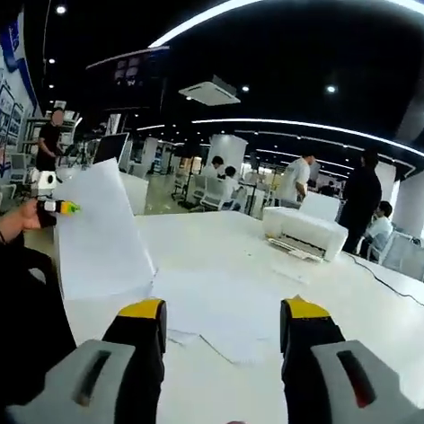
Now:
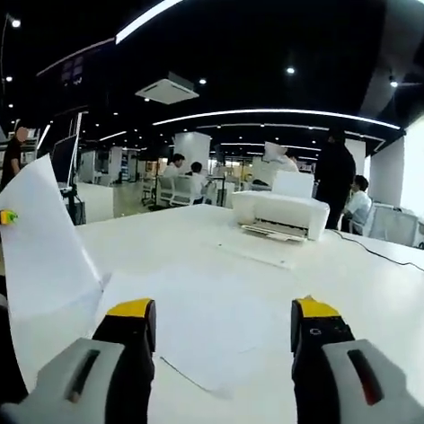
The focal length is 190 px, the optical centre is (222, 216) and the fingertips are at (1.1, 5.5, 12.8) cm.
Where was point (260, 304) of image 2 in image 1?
[276, 307]
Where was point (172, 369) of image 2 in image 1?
[206, 344]
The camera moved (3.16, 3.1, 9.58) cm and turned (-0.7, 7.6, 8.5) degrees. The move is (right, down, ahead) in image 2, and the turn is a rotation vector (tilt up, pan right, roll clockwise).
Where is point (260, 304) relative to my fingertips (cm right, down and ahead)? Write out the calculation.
In image 1: (276, 307)
Lens distortion: too large to triangulate
Depth by eye ≈ 31.4 cm
Right of the camera ≈ 6.8 cm
Down from the camera ≈ 15.9 cm
Offset = (right, down, depth) − fingertips = (6.8, 15.9, 31.4) − (1.1, 5.5, 12.8) = (5.7, 10.4, 18.6) cm
Between the fingers? no
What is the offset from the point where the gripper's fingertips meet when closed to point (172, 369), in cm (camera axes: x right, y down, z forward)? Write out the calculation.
In image 1: (206, 344)
Lens distortion: too large to triangulate
Depth by eye ≈ 16.2 cm
Right of the camera ≈ -5.9 cm
Down from the camera ≈ 17.9 cm
Offset = (right, down, depth) − fingertips = (-5.9, 17.9, 16.2) − (1.1, 5.5, 12.8) = (-7.0, 12.4, 3.4) cm
Between the fingers? no
